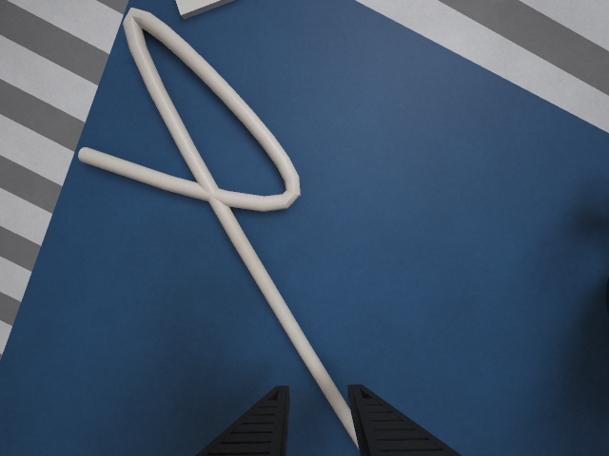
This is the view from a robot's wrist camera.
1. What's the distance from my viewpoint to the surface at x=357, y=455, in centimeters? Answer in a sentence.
The surface at x=357, y=455 sits 14.4 cm from the camera.
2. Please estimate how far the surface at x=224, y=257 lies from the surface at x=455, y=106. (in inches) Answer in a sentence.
The vector from the surface at x=224, y=257 to the surface at x=455, y=106 has a length of 4.7 in.
